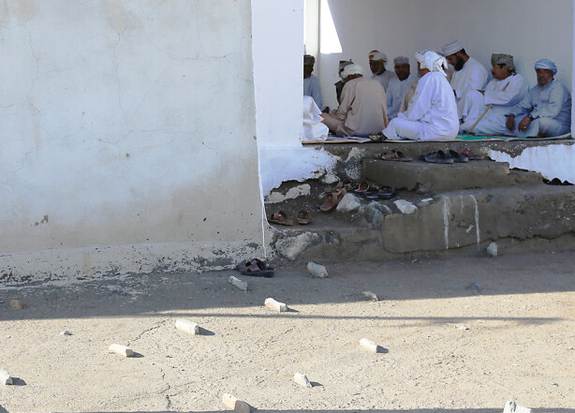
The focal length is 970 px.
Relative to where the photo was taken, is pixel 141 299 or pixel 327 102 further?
pixel 327 102

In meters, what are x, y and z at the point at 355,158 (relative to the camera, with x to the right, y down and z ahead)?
(0.55, -0.39, 7.81)

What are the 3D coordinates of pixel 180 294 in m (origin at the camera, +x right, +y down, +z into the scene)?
(-0.67, 0.55, 6.01)

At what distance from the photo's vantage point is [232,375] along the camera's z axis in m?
4.55

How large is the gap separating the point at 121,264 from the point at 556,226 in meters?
3.40

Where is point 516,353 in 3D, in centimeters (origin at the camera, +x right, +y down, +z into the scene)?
(115, 73, 494)

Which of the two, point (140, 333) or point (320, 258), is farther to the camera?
point (320, 258)

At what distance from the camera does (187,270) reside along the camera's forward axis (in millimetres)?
6587

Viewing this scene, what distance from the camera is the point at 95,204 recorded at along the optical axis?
632 cm

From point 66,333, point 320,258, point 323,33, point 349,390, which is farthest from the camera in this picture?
point 323,33

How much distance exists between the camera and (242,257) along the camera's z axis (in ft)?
22.1

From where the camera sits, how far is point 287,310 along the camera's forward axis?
5.68 metres

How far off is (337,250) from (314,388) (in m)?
2.53

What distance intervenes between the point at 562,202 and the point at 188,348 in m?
3.79

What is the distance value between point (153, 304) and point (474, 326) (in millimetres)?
1871

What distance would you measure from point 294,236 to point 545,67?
12.1ft

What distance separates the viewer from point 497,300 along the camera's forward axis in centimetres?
606

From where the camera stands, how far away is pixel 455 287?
20.9ft

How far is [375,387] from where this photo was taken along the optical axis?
4.40 meters

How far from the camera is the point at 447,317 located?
5.62 metres

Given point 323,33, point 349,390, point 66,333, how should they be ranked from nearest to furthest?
1. point 349,390
2. point 66,333
3. point 323,33

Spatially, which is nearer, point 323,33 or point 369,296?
point 369,296

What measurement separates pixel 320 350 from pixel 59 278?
83.5 inches
